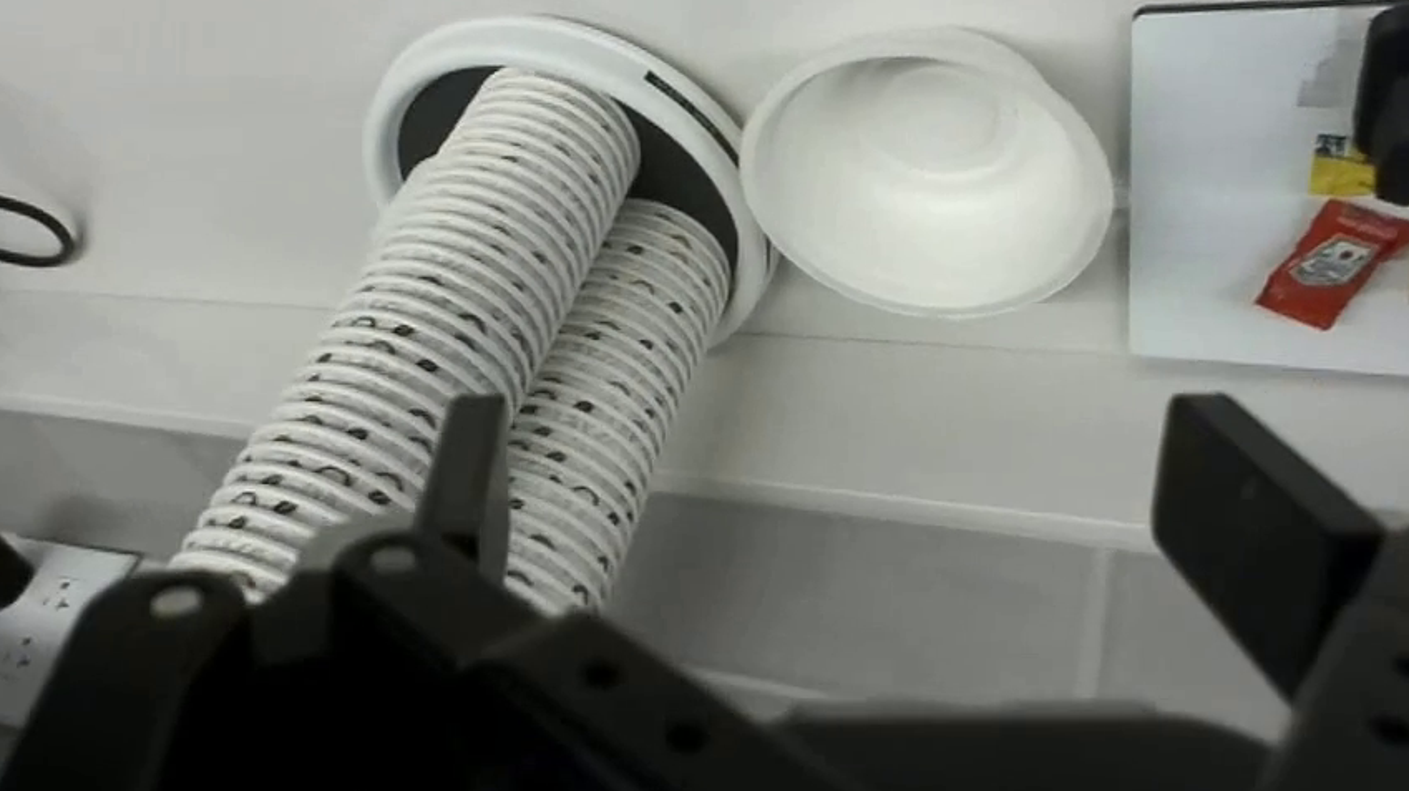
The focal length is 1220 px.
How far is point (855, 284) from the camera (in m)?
0.573
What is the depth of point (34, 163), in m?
0.853
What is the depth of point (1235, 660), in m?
0.505
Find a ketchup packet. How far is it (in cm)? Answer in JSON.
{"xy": [1356, 237], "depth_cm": 50.9}
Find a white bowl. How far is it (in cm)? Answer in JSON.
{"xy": [921, 160], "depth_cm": 56.4}
